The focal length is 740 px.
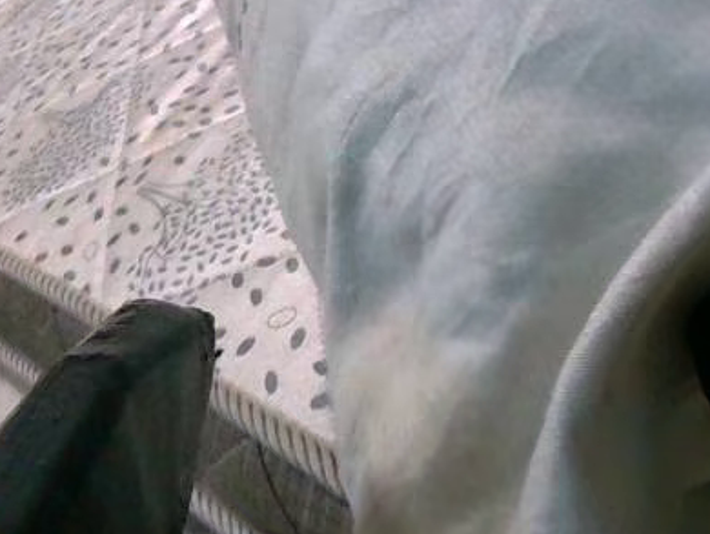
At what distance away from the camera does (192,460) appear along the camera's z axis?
97 mm

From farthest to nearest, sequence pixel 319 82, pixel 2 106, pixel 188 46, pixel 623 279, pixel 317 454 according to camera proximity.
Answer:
pixel 2 106 → pixel 188 46 → pixel 317 454 → pixel 319 82 → pixel 623 279

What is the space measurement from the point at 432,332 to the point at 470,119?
3.0cm

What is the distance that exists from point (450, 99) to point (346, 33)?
32 millimetres

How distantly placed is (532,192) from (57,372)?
57mm

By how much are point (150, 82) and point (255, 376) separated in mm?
230

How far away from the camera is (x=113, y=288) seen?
11.98 inches

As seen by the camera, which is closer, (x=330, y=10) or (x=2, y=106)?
(x=330, y=10)

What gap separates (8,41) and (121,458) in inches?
22.90

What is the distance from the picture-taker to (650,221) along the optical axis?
8.3 centimetres

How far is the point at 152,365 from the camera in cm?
8.1

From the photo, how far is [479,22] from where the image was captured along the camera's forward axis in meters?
0.105

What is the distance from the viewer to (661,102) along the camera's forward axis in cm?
8.4

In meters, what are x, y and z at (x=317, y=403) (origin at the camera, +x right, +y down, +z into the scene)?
(-0.011, 0.041, 0.226)

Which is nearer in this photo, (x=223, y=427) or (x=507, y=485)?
(x=507, y=485)

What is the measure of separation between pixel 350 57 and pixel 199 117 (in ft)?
0.826

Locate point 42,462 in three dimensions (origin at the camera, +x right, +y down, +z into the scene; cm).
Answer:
(-2.6, 1.6, 6.5)

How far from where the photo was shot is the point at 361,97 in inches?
4.79

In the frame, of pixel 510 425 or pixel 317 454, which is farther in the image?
pixel 317 454

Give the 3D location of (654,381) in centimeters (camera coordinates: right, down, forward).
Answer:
(3.6, 1.4, 8.7)

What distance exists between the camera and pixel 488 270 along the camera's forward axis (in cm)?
9.6

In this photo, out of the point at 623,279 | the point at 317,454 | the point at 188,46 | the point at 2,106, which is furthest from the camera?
the point at 2,106

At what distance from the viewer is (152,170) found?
13.85 inches
